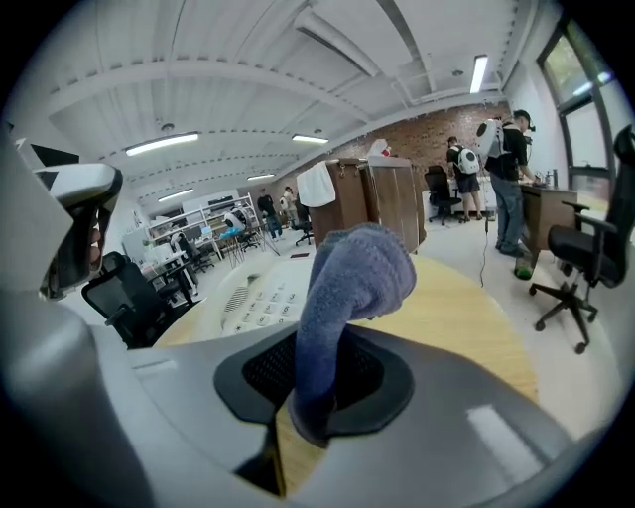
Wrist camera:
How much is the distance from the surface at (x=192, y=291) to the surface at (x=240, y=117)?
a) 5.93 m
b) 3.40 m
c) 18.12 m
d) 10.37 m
b
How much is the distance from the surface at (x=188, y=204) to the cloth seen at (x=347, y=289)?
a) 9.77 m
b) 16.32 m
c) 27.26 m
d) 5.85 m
d
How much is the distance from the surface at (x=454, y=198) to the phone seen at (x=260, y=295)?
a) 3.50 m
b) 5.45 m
a
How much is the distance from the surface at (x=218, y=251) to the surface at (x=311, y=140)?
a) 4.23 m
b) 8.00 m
a
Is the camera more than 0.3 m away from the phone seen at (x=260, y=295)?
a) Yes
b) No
b
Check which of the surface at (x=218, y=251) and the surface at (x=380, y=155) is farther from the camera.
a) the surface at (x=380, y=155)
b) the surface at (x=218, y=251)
b
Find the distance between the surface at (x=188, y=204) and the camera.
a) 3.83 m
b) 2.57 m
a
